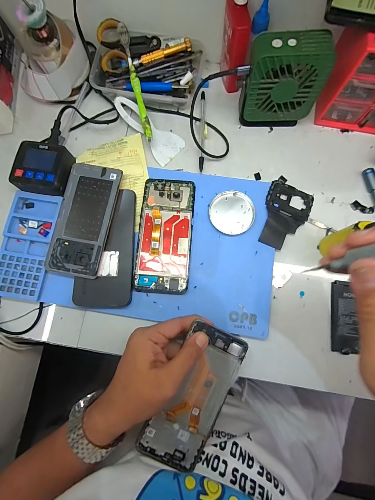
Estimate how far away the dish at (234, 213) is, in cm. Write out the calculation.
Edge pixels: (208, 213), (255, 213)
Real span ≈ 6.8 cm
Span in the image = 255 − 208 = 47 px
Focal length ≈ 240 px
Distance = focal length × real span / span in the image = 240 × 6.8 / 47 = 34.7 cm
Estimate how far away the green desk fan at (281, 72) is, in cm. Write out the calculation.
Edge pixels: (286, 31), (286, 126)
Real span ≈ 13.3 cm
Span in the image = 126 − 31 = 95 px
Distance = focal length × real span / span in the image = 240 × 13.3 / 95 = 33.6 cm
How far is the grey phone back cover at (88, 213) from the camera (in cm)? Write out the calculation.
Edge pixels: (98, 166), (69, 274)
Real span ≈ 15.8 cm
Span in the image = √((98 − 69)² + (274 − 166)²) = 112 px
Distance = focal length × real span / span in the image = 240 × 15.8 / 112 = 33.9 cm
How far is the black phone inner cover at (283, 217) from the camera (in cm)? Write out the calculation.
Edge pixels: (285, 178), (263, 244)
Real span ≈ 10.1 cm
Span in the image = √((285 − 263)² + (244 − 178)²) = 70 px
Distance = focal length × real span / span in the image = 240 × 10.1 / 70 = 34.6 cm
